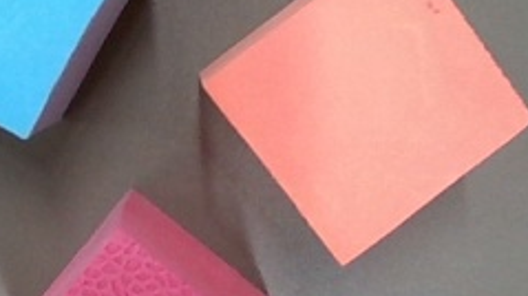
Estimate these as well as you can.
> Between the claim that the pink-red block at (x=151, y=292) is further left than the orange block at (x=367, y=96) and the claim that the orange block at (x=367, y=96) is further left than the pink-red block at (x=151, y=292), which is mistaken, the first claim or the second claim?
The second claim.
> Reading the picture like a line of English text, which of the pink-red block at (x=151, y=292) or the orange block at (x=367, y=96) would you reach first?
The pink-red block.
> Cropping slivers off the image's lower edge, which object is lost sooner, the pink-red block at (x=151, y=292) or the orange block at (x=367, y=96)?
The pink-red block.
